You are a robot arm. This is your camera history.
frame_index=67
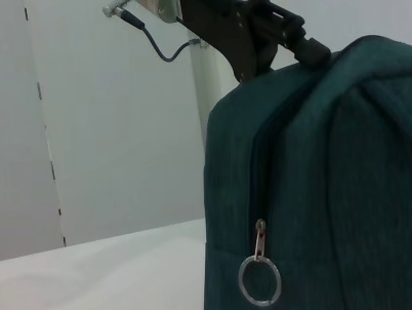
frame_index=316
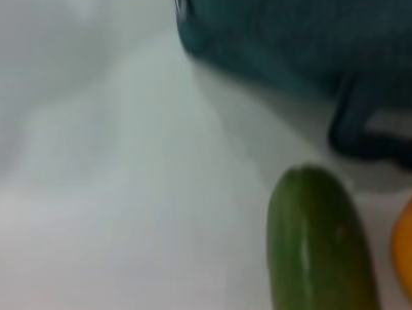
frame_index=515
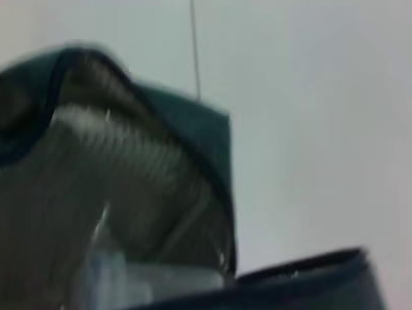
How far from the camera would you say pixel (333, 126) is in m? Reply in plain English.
Close to 0.48m.
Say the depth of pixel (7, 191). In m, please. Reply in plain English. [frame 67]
1.24m from the camera.
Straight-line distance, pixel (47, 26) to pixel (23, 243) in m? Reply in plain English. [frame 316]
About 0.13m apart.
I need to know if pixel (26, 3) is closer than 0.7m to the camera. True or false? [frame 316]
true
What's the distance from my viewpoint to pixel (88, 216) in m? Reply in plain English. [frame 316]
Maybe 0.29m.
